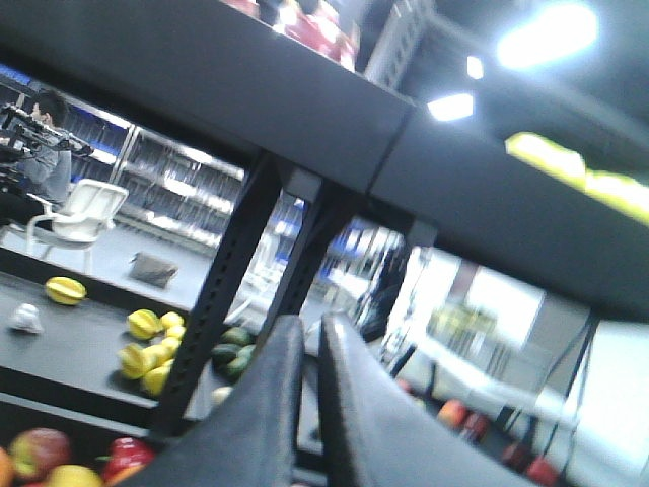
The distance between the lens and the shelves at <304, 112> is 48.8 centimeters.
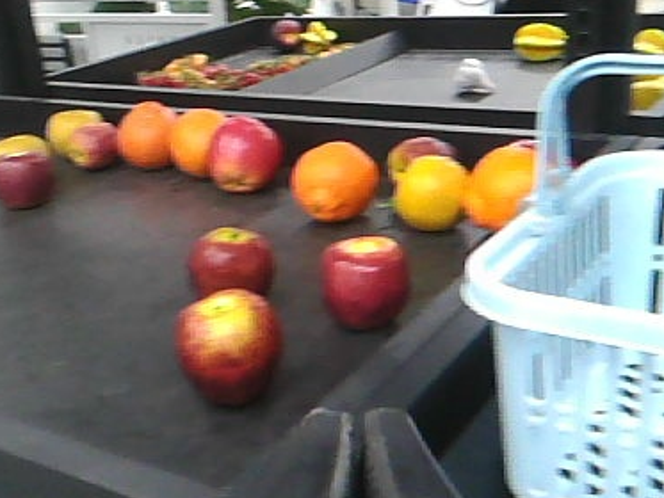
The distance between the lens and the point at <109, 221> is 110.1 centimeters.
